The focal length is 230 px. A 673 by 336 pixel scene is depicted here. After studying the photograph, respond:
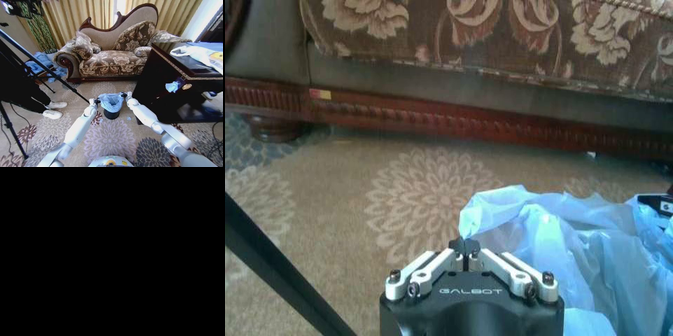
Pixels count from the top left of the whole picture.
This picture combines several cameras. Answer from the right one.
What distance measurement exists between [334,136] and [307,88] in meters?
0.175

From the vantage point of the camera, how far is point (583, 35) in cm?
59.7

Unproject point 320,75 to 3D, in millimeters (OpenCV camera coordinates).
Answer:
(-373, -201, 640)

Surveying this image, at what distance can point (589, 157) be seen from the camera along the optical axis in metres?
1.013

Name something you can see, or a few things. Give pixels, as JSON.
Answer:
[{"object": "garbage bag", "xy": [561, 259]}]

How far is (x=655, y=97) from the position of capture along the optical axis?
0.700 m

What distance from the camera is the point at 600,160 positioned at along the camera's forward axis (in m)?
1.007

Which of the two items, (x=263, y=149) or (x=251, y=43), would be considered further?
(x=263, y=149)

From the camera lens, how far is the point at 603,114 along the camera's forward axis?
2.658 feet

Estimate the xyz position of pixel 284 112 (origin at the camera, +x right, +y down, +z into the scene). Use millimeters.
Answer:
(-489, -126, 659)

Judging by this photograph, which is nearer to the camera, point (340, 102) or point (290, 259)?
point (290, 259)

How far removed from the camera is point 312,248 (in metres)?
0.512

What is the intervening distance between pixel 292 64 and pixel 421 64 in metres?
0.354

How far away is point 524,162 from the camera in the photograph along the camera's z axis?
0.892 m

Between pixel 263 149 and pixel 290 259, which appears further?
pixel 263 149

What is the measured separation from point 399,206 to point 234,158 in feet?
1.608

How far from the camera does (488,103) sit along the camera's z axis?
2.417 feet

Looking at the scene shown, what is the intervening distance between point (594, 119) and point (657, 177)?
468mm
